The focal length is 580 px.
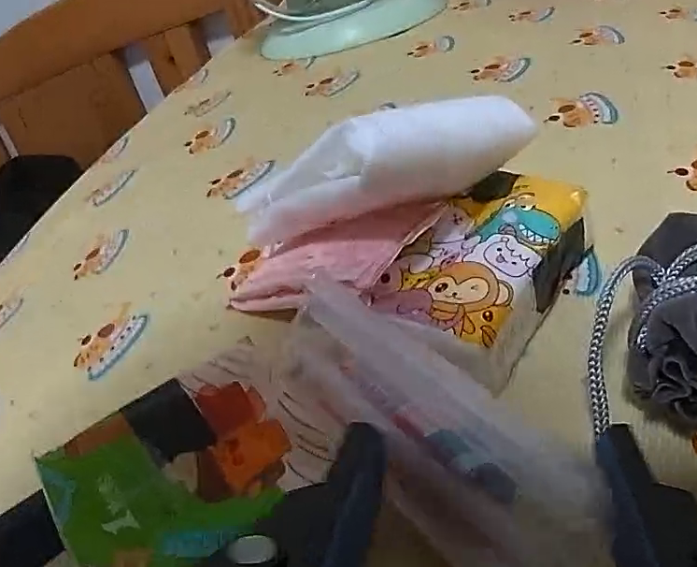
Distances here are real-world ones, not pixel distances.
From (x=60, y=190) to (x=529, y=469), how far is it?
835mm

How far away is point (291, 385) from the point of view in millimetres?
144

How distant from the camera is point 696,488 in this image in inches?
4.38

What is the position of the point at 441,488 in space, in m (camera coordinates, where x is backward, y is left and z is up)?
(-0.112, -0.018, -0.042)

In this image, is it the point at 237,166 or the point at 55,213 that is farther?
the point at 55,213

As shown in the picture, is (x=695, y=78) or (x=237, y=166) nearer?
(x=695, y=78)

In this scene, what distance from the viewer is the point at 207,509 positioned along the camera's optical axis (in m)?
0.125

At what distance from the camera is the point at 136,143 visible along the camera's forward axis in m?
0.418

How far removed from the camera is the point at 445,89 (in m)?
0.320

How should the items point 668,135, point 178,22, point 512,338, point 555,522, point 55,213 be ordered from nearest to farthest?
point 555,522, point 512,338, point 668,135, point 55,213, point 178,22

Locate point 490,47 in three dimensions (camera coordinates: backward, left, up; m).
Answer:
(-0.358, -0.089, 0.160)

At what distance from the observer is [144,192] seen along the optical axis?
340mm

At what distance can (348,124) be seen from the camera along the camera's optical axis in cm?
14.3

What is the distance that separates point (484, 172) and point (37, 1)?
94.9 cm

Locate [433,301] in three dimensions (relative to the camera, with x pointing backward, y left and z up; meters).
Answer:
(-0.152, -0.022, -0.005)

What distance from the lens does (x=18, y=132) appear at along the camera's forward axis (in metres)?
0.968

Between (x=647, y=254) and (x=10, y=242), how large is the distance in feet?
2.712

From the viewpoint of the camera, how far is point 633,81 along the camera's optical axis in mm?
268

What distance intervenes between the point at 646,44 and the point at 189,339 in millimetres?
312

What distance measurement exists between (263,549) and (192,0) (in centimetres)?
75.7

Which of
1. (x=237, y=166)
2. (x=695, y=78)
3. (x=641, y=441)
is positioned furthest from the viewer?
(x=237, y=166)

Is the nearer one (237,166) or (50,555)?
(50,555)

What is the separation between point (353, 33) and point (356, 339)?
37.1 centimetres
